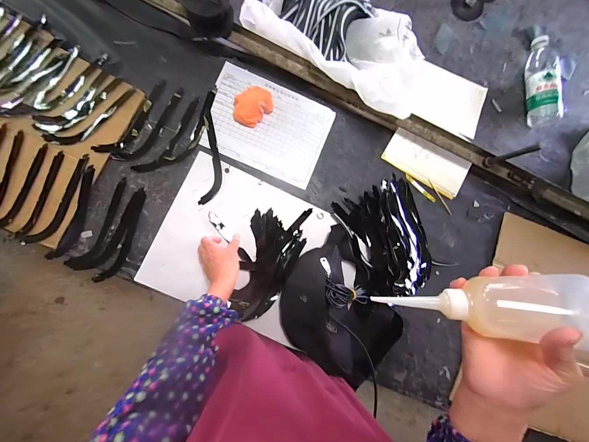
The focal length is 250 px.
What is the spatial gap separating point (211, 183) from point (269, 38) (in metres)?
0.338

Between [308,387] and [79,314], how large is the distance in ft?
4.889

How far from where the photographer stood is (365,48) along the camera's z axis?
0.600 metres

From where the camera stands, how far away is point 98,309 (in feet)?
4.204

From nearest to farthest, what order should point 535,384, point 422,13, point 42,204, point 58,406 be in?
point 535,384, point 42,204, point 422,13, point 58,406

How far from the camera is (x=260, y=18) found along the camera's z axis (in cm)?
51.1

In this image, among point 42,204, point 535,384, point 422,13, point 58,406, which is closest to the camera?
point 535,384

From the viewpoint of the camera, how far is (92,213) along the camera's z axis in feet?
1.809

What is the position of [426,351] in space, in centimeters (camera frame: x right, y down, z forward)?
(31.6, 31.3, 59.8)

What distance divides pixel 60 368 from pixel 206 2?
1751 millimetres

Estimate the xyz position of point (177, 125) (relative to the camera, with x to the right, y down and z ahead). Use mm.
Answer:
(-269, -220, 574)

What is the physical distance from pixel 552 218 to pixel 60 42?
1.323 meters

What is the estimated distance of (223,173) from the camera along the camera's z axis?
577 mm

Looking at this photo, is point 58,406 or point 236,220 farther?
point 58,406

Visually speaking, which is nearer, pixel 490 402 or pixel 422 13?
pixel 490 402

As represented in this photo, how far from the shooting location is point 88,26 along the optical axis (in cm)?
56.4

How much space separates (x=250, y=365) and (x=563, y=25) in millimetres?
1211

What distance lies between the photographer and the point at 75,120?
54.9 cm

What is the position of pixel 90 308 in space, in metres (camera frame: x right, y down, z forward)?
(-1.049, 0.448, 1.283)

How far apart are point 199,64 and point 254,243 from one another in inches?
17.52

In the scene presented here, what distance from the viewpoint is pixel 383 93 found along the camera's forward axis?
49.9 centimetres

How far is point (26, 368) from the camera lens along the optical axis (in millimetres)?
1282
